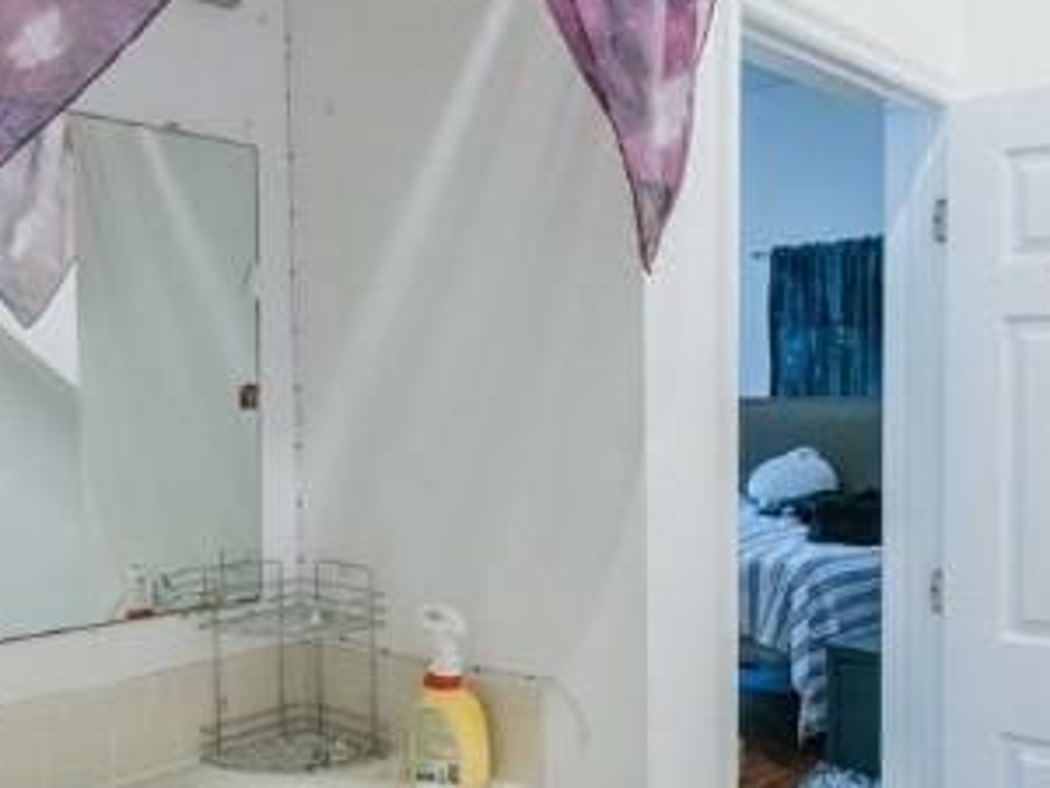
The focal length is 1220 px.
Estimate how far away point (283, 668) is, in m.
1.91
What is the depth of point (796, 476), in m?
5.12
